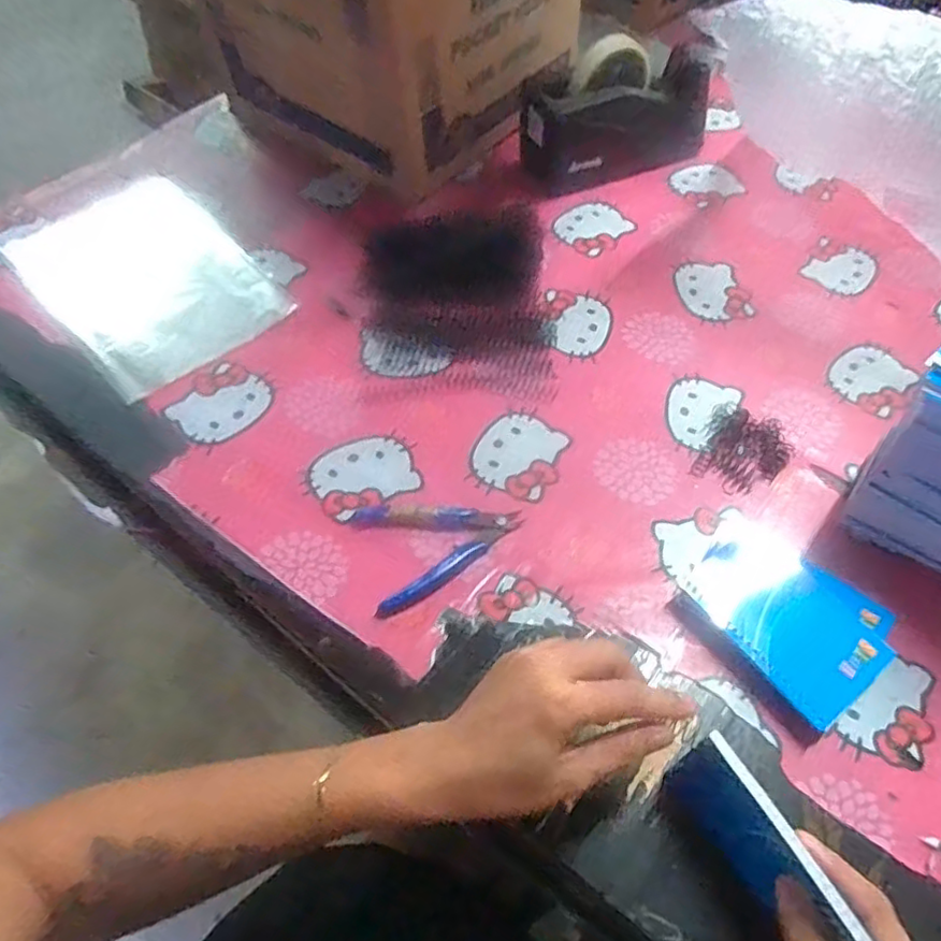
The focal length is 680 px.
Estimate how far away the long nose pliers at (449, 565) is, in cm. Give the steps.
Edge pixels: (337, 519), (519, 519)
True size parallel to the image plane ≈ 13.6 cm
Size in pixels = 519 − 337 = 182 px
Depth = focal length × true size / size in pixels = 680 × 13.6 / 182 = 50.8 cm
